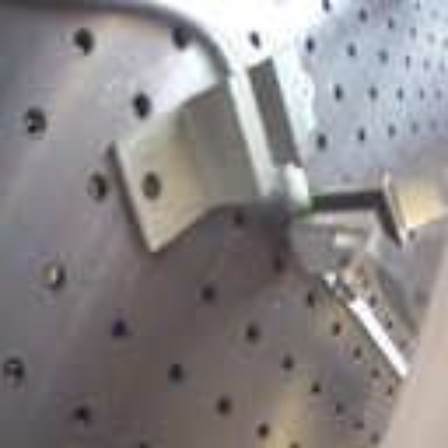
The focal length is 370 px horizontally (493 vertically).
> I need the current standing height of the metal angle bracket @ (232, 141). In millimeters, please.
28
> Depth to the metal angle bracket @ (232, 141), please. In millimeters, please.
105
